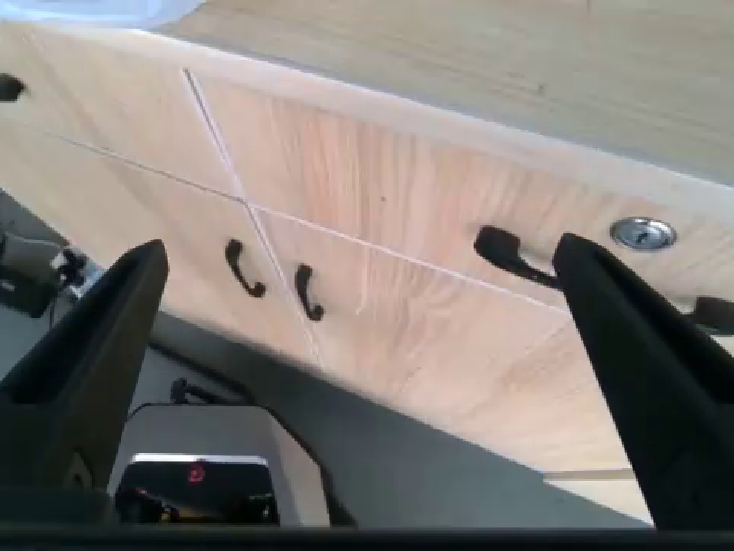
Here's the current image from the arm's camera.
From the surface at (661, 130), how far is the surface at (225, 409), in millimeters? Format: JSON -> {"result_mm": 960}
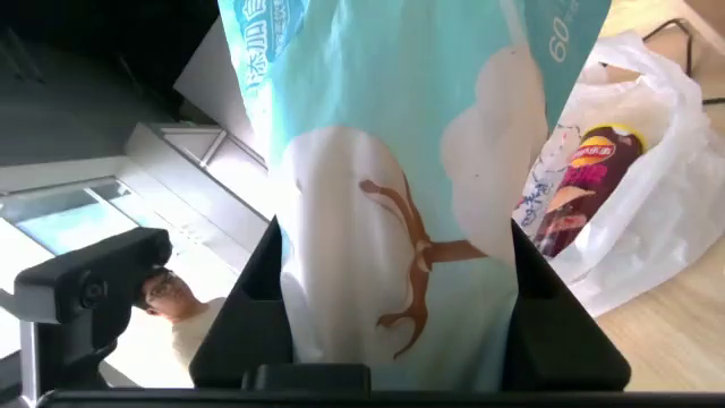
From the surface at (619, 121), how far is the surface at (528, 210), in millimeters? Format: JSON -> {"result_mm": 150}
